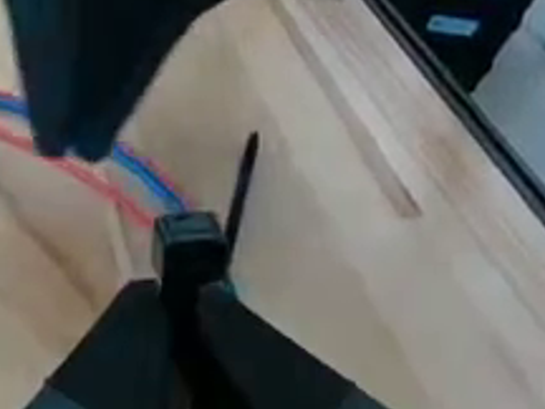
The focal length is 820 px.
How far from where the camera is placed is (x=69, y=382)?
0.07m

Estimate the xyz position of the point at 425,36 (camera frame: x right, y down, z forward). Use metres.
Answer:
(0.119, -0.137, 0.696)

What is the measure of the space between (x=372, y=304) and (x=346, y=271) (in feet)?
0.05

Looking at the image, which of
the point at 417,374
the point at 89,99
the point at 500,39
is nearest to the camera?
the point at 89,99

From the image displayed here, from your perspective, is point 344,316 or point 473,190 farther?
point 473,190

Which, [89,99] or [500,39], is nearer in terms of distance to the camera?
[89,99]

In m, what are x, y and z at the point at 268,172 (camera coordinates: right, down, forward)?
(-0.003, -0.013, 0.342)

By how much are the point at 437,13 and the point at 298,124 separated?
1.143 feet

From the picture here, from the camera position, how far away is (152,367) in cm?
7.8

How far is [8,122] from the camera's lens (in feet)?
0.99

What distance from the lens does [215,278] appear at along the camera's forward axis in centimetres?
10.6

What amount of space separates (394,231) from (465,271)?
0.099 feet

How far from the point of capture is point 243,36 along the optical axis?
16.67 inches

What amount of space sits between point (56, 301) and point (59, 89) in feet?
0.21

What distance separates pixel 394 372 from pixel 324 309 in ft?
0.10

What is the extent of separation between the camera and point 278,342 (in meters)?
0.09

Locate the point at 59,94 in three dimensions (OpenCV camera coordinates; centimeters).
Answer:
(-6.3, -3.2, 23.3)

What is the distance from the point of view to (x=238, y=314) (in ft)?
0.31

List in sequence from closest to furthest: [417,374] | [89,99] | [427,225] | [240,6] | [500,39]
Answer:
[89,99]
[417,374]
[427,225]
[240,6]
[500,39]

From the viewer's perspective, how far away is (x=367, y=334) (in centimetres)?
29.2

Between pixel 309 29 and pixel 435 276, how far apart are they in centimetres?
18.2

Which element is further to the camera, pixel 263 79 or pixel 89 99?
pixel 263 79

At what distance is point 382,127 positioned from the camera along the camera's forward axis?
1.324ft
